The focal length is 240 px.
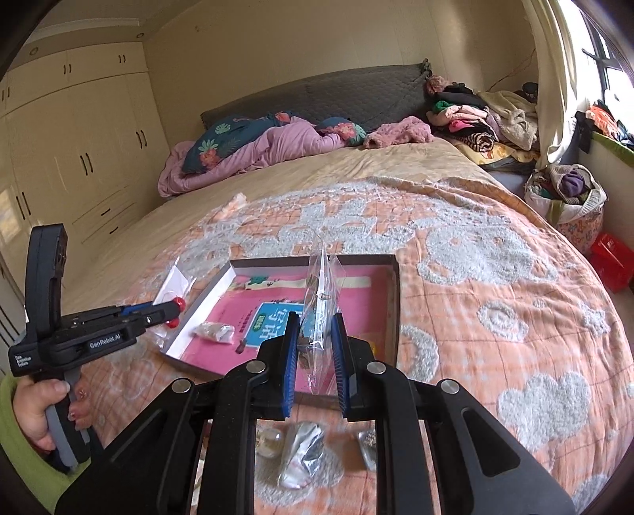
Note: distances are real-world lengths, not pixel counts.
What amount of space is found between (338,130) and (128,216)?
2.15m

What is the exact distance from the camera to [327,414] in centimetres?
21.6

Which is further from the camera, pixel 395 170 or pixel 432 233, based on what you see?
pixel 395 170

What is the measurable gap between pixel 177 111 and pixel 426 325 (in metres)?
3.08

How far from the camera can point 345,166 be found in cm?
101.2

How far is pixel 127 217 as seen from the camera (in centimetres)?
191.2

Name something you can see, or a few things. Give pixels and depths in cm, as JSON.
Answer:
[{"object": "crumpled silver bag", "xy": [301, 451], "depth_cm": 16.8}, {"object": "box", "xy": [396, 317], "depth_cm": 26.1}]

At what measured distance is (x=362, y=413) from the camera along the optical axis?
0.06 m

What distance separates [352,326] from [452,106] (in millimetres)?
1581

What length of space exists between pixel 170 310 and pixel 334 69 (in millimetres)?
2263

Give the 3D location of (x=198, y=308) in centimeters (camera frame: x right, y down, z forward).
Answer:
(-19.1, 7.9, 36.2)

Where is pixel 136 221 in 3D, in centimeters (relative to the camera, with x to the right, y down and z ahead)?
(-185.9, -40.6, 202.0)

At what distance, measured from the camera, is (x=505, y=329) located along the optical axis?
8.88 inches

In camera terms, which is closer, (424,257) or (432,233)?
(424,257)

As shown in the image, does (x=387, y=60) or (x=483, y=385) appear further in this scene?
(x=387, y=60)

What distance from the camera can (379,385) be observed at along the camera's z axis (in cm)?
6.8

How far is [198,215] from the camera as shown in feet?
3.06

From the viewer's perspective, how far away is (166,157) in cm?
235.7
